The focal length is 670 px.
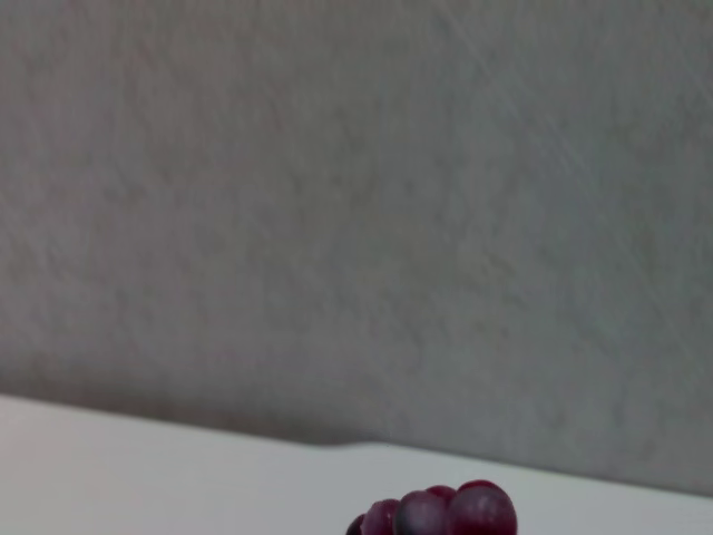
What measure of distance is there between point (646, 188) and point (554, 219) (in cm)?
6.6

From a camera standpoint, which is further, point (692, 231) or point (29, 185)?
point (29, 185)

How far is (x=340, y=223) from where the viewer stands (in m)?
0.521

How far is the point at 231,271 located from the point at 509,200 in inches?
8.88

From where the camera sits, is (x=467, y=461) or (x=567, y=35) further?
(x=467, y=461)

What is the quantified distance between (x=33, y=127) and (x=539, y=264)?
40.4 cm

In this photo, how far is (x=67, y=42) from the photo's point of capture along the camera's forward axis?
0.514 m

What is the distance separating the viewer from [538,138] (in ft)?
1.597

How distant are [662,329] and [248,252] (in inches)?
12.57

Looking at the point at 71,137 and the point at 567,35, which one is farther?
the point at 71,137

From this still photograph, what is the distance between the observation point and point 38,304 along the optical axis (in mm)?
570

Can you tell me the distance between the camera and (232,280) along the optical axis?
54.5 cm

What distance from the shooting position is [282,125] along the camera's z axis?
51.1 centimetres

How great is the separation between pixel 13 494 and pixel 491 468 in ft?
1.097

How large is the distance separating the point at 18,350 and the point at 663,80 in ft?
1.809

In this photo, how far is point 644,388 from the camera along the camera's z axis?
51.4 cm

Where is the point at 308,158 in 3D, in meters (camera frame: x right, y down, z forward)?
(-0.043, -0.084, 0.514)

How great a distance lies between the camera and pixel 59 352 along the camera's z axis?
1.902ft

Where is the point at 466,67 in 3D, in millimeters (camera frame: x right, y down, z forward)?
(73, -144, 484)

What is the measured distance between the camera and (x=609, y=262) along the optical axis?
0.498 meters

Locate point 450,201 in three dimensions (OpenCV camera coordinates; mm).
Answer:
(65, -51, 505)
